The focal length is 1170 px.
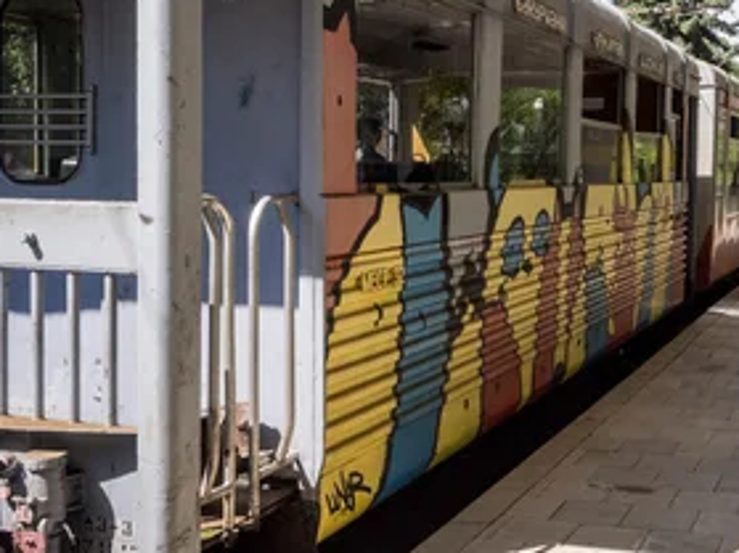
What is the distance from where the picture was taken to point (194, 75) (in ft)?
11.3

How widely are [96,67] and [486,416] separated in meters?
2.64

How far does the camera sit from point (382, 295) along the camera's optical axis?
456 centimetres

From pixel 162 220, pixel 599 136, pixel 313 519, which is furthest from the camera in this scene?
pixel 599 136

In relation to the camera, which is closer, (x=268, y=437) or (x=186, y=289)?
(x=186, y=289)

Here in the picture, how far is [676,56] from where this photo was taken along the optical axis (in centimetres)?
1031

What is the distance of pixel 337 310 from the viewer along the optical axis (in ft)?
13.8

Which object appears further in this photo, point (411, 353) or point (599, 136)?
point (599, 136)

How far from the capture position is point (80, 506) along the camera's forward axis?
3.71 metres

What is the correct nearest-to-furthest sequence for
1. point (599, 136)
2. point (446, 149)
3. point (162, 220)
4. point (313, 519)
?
point (162, 220)
point (313, 519)
point (446, 149)
point (599, 136)

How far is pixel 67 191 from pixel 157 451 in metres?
1.35

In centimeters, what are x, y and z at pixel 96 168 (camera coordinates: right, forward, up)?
(-97, 434, 40)

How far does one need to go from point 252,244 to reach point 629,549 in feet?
7.41

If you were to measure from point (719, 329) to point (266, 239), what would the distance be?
797 centimetres

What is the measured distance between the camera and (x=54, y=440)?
373cm

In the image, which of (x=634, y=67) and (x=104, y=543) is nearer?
(x=104, y=543)

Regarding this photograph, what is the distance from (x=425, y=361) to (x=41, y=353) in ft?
5.52

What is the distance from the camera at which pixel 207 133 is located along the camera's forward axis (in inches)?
171

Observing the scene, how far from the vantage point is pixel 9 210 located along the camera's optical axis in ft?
12.2

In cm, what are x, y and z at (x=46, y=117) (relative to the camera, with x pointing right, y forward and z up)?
(-117, 442, 59)

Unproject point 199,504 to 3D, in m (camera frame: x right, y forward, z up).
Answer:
(-0.50, 3.71, -0.69)

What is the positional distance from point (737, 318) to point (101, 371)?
9385 millimetres

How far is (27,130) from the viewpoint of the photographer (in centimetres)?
444
